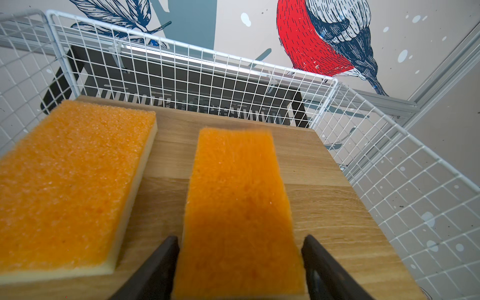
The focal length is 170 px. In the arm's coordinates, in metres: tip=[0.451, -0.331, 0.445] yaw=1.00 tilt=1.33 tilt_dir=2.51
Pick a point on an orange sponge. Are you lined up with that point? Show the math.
Orange sponge: at (232, 184)
Going straight down, the gripper lands at: (237, 243)
Error right in the image: about -0.005 m
Error up in the image: about 0.030 m
Image right, in the arm's axes = (cos(yaw), sin(yaw)) = (cos(1.00), sin(1.00)) = (0.540, 0.841)
Image up, in the arm's axes = (-sin(yaw), cos(yaw)) = (-0.841, 0.540)
Move = error right * image right + error up * image up = -0.005 * (0.540, 0.841) + 0.030 * (-0.841, 0.540) = (-0.028, 0.012) m
Goal = tip + move = (0.451, -0.331) + (-0.028, 0.012) = (0.423, -0.319) m
Length of the move = sqrt((-0.028)^2 + 0.012^2) = 0.030 m
Lined up (within 0.02 m)? 0.030 >= 0.02, so no
